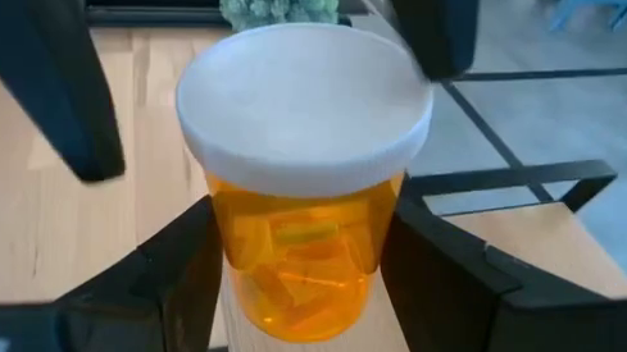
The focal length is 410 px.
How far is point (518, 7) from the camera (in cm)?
296.6
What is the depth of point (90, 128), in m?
0.07
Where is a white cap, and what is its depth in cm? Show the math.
Pixel: (307, 94)
Edges: (177, 110), (430, 110)
Span in the image = 430 - 177 = 253 px
True span: about 4.8 cm
Depth = focal length * true span / span in the image = 410 * 4.8 / 253 = 7.8 cm
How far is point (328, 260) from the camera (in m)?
0.09
